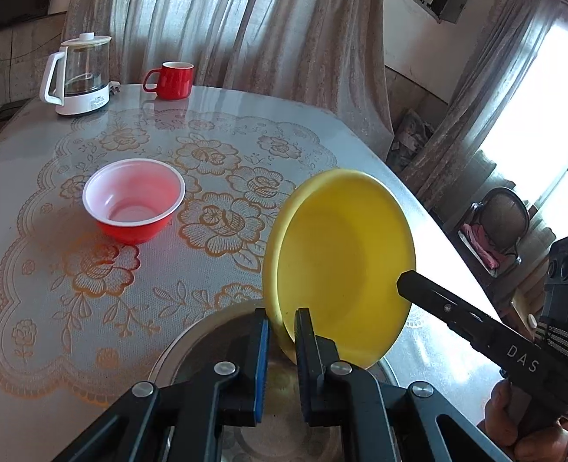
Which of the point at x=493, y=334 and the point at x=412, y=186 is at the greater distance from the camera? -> The point at x=412, y=186
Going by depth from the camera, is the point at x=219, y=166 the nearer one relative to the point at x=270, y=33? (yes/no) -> Yes
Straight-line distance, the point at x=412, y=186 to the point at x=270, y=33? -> 180.9cm
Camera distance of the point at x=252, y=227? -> 34.3cm
